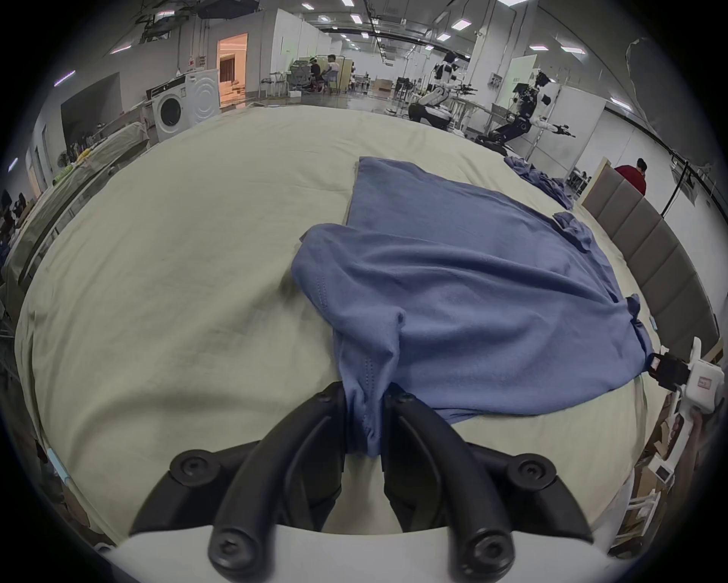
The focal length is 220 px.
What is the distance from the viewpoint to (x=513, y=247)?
24.2 cm

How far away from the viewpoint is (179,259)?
0.431 feet

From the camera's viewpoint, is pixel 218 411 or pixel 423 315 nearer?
pixel 218 411

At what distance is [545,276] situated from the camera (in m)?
0.200

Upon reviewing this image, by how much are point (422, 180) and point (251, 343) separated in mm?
281

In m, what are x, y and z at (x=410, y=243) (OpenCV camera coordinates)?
(0.042, -0.044, 0.189)

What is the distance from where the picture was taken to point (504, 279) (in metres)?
0.191

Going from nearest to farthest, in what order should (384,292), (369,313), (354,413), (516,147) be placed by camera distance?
(354,413), (369,313), (384,292), (516,147)

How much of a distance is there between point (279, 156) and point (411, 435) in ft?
1.163

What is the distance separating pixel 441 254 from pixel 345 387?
0.448 feet

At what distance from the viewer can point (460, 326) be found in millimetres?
143

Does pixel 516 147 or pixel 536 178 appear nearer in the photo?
pixel 536 178

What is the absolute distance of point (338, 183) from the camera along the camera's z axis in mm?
228

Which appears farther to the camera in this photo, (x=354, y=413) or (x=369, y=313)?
(x=369, y=313)

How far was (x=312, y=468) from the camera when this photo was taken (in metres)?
0.067

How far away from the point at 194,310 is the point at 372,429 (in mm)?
131

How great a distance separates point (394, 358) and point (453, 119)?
15.714 ft

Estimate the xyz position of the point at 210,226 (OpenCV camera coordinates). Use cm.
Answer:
(-14.0, -6.0, 15.8)

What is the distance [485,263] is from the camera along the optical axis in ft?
0.613

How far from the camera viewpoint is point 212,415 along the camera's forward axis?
3.23 inches

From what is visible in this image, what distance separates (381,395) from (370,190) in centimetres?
20.8

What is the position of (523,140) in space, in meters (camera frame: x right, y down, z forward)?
(2.601, -2.478, 2.271)

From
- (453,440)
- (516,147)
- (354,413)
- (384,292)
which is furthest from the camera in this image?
(516,147)
